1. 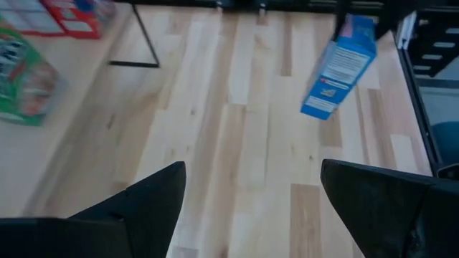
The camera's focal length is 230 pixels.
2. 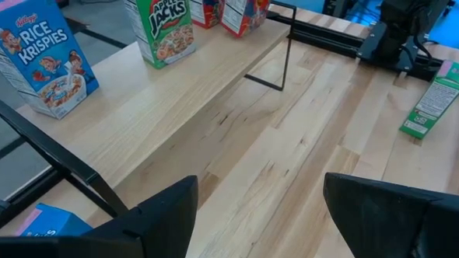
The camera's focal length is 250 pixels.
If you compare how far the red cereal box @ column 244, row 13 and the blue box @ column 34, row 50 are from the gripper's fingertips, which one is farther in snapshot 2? The red cereal box.
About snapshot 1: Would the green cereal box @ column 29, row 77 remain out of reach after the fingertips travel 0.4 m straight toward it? No.
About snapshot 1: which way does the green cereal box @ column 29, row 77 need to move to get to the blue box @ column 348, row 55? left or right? Right.
